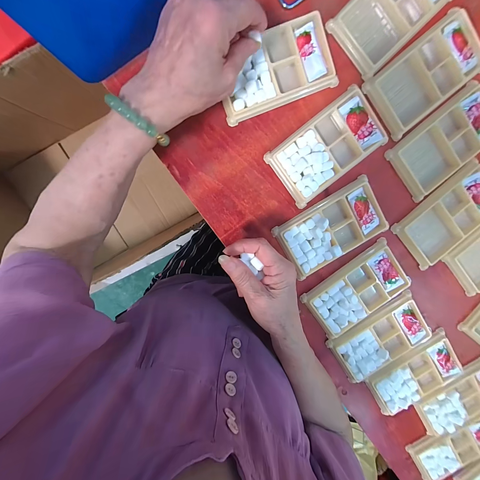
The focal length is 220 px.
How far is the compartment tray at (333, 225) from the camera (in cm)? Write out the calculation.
Edge pixels: (286, 254), (376, 199)
Actual span ≈ 13.5 cm
Span in the image = √((376 − 286)² + (254 − 199)²) = 105 px
Distance = focal length × actual span ÷ span in the image = 220 × 13.5 ÷ 105 = 28.3 cm
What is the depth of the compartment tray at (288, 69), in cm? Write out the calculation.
Edge pixels: (223, 104), (333, 60)
Actual span ≈ 13.5 cm
Span in the image = √((333 − 223)² + (104 − 60)²) = 118 px
Distance = focal length × actual span ÷ span in the image = 220 × 13.5 ÷ 118 = 25.2 cm
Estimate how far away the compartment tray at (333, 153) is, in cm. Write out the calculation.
Edge pixels: (281, 182), (372, 111)
Actual span ≈ 14.0 cm
Span in the image = √((372 − 281)² + (182 − 111)²) = 115 px
Distance = focal length × actual span ÷ span in the image = 220 × 14.0 ÷ 115 = 26.8 cm
